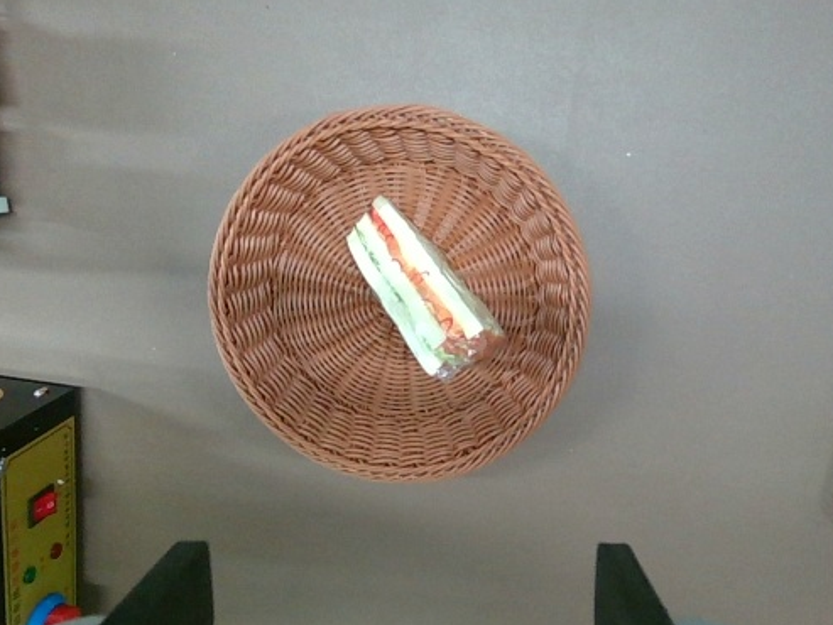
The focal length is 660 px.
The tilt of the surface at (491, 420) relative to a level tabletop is 57°.
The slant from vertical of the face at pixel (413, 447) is 32°.
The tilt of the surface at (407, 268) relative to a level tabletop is 42°.
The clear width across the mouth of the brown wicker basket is 11 inches.
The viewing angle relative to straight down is 13°.
